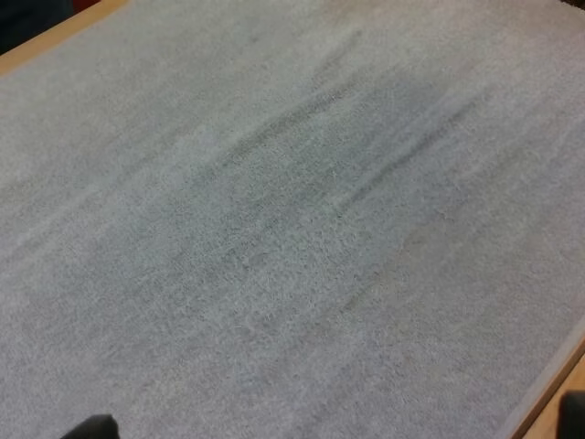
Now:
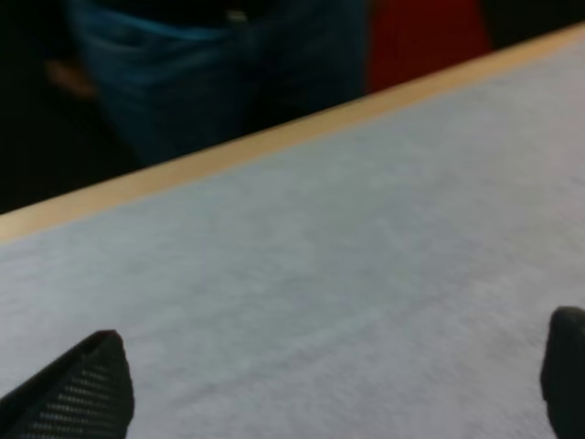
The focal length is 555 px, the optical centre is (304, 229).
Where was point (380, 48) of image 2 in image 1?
out of view
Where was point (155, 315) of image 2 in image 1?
out of view
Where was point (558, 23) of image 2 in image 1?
out of view
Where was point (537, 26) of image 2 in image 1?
out of view
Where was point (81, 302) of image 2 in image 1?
out of view
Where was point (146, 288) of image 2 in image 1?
out of view
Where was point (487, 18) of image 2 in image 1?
out of view
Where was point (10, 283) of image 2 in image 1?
out of view
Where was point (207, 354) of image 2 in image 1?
out of view
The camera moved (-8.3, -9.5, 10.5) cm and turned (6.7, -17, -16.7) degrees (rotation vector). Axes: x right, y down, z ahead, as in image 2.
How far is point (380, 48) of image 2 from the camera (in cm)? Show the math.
In image 1: out of view, so can't triangulate
Depth ≈ 93.4 cm
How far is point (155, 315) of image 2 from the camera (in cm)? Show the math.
In image 1: out of view, so can't triangulate
Depth ≈ 40.6 cm
